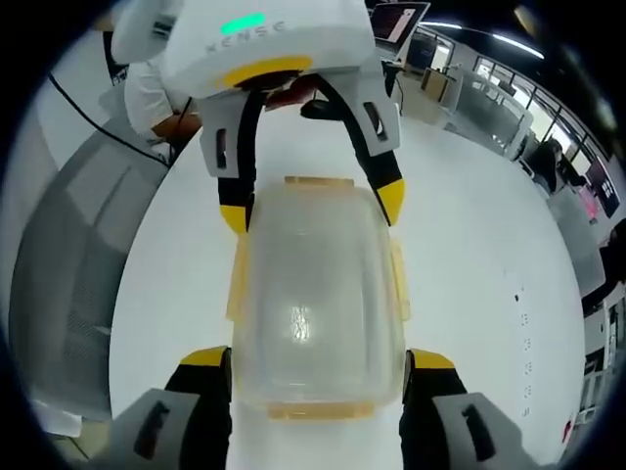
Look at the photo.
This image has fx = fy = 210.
Measured in 3D, the distance from the white table at (x=469, y=244) to the spot at pixel (x=421, y=265) is 10.8 centimetres.
Measured in 3D, the distance from the container at (x=318, y=294) to the spot at pixel (x=171, y=108) is 63.6 centimetres.
Measured in 3D, the distance from the spot at pixel (x=207, y=250) to the spot at pixel (x=355, y=110) is 20.6 centimetres.
